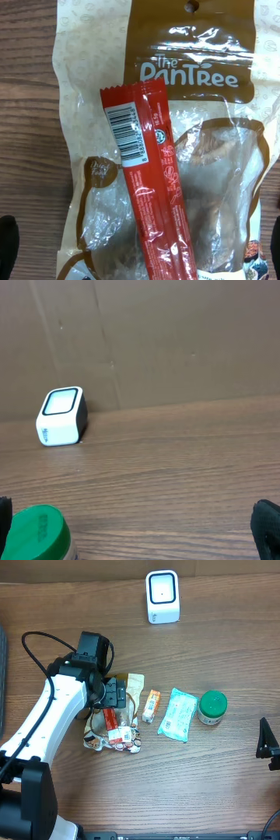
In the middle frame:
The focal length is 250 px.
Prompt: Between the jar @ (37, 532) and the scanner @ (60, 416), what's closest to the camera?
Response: the jar

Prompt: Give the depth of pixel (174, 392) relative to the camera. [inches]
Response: 24.1 inches

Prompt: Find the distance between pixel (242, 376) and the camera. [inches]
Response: 22.4 inches

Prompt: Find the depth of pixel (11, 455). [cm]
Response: 52.5 centimetres

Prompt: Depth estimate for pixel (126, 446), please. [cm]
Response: 48.9 centimetres

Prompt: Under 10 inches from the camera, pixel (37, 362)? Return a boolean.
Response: false

